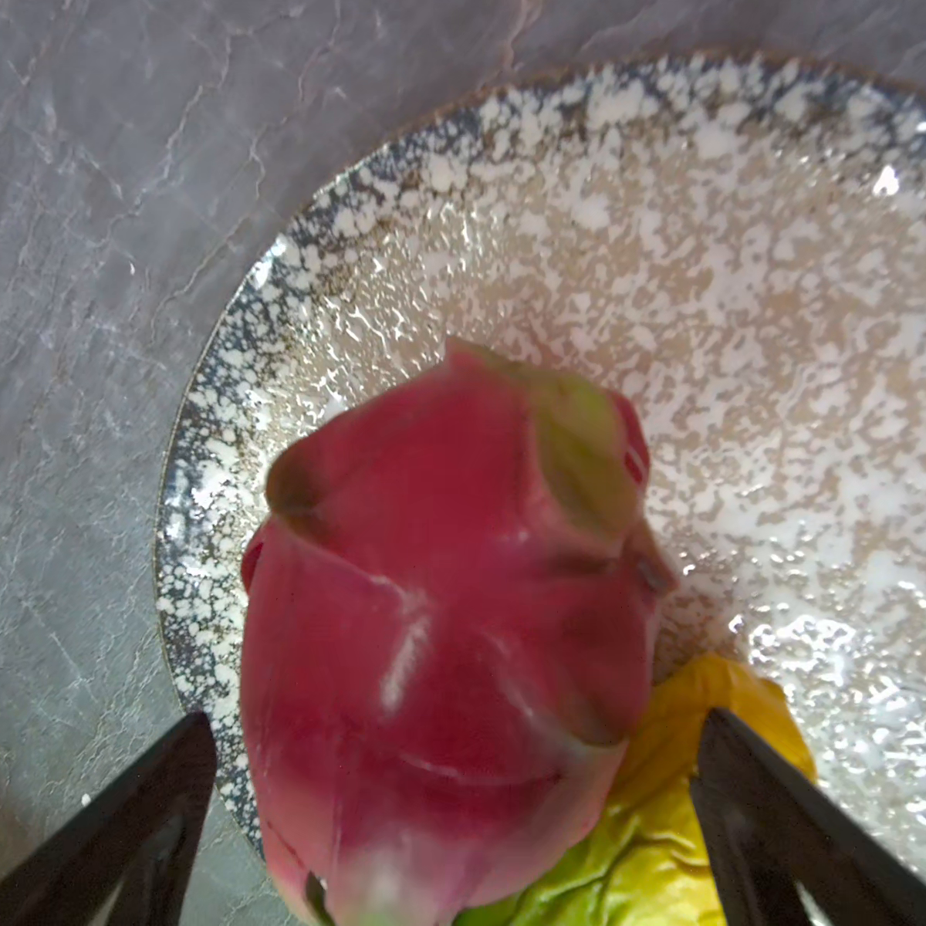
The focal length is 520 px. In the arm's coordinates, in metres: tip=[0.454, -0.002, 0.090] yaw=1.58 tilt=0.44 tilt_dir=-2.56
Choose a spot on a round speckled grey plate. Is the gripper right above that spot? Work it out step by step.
Round speckled grey plate: pixel (887, 339)
Spot straight below the gripper: (451, 749)
Error right in the image ≈ 0.094 m
Error up in the image ≈ 0.074 m
Image right, in the arm's axes = (cos(yaw), sin(yaw)) = (cos(1.58), sin(1.58)) = (-0.009, 1.000)
Image up, in the arm's axes = (-sin(yaw), cos(yaw)) = (-1.000, -0.009)
Move = error right × image right + error up × image up = 0.094 × (-0.009, 1.000) + 0.074 × (-1.000, -0.009) = (-0.075, 0.093) m
Goal = tip + move = (0.454, -0.002) + (-0.075, 0.093) = (0.379, 0.091) m
Distance to move = √((-0.075)² + 0.093²) = 0.119 m
Lined up (within 0.02 m)? 0.119 ≥ 0.02, so no
